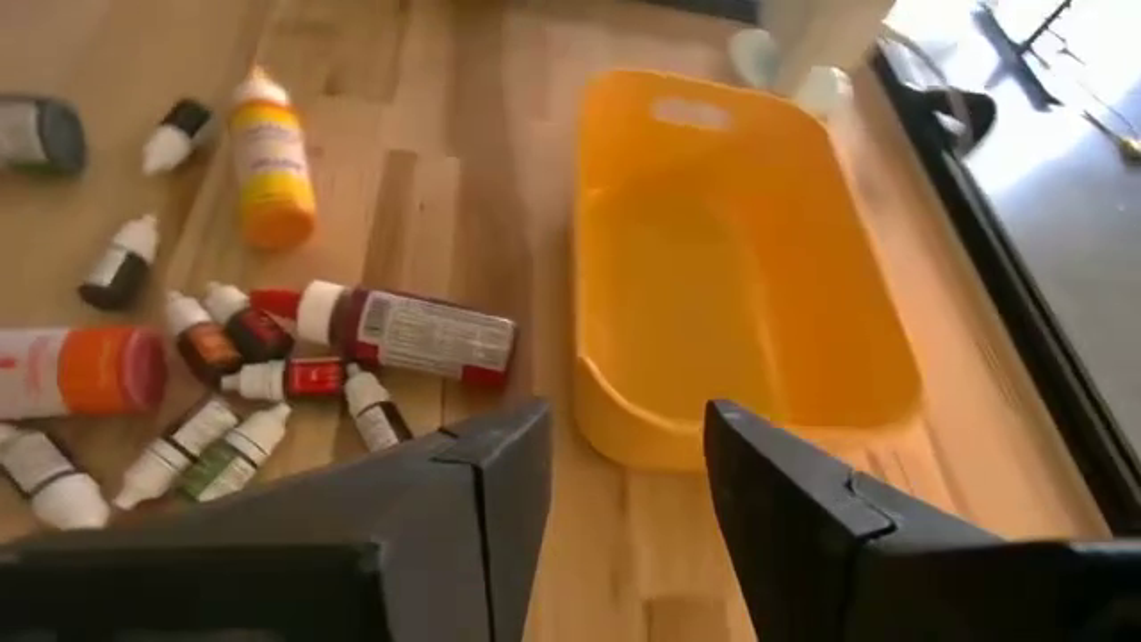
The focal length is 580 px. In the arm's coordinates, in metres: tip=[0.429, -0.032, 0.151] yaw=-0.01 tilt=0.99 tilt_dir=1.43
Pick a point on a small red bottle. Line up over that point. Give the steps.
Small red bottle: at (398, 330)
Where the gripper would land: (531, 587)
Gap right in the picture ≈ -0.068 m
Gap up in the picture ≈ 0.092 m
Picture right, in the arm's axes = (cos(yaw), sin(yaw)) = (cos(-0.01), sin(-0.01)) = (1.000, -0.010)
Picture up, in the arm's axes = (-sin(yaw), cos(yaw)) = (0.010, 1.000)
Move = gap right * picture right + gap up * picture up = -0.068 * (1.000, -0.010) + 0.092 * (0.010, 1.000) = (-0.067, 0.093) m
Target = tip + move = (0.429, -0.032) + (-0.067, 0.093) = (0.362, 0.061) m
Length of the move = sqrt((-0.067)^2 + 0.093^2) = 0.115 m
Lined up to begin with (within 0.02 m)? 0.115 >= 0.02, so no
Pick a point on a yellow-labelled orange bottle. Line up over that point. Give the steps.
Yellow-labelled orange bottle: at (275, 186)
Where the gripper would land: (531, 587)
Gap right in the picture ≈ -0.136 m
Gap up in the picture ≈ 0.159 m
Picture right, in the arm's axes = (cos(yaw), sin(yaw)) = (cos(-0.01), sin(-0.01)) = (1.000, -0.010)
Picture up, in the arm's axes = (-sin(yaw), cos(yaw)) = (0.010, 1.000)
Move = gap right * picture right + gap up * picture up = -0.136 * (1.000, -0.010) + 0.159 * (0.010, 1.000) = (-0.134, 0.160) m
Target = tip + move = (0.429, -0.032) + (-0.134, 0.160) = (0.295, 0.128) m
Length of the move = sqrt((-0.134)^2 + 0.160^2) = 0.209 m
Lined up to begin with (within 0.02 m)? 0.209 >= 0.02, so no
